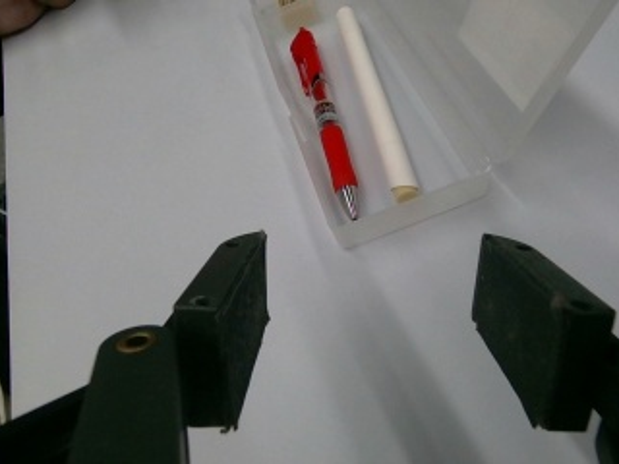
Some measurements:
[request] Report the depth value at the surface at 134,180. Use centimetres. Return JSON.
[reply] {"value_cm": 24.8}
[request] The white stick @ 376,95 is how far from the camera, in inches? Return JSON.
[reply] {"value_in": 8.4}
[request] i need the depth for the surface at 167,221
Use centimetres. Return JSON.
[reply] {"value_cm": 22.6}
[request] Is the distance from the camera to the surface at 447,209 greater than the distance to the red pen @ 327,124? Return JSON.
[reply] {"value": false}
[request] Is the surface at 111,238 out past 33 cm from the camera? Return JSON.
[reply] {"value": false}
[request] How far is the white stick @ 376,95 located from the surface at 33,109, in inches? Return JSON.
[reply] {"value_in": 10.2}
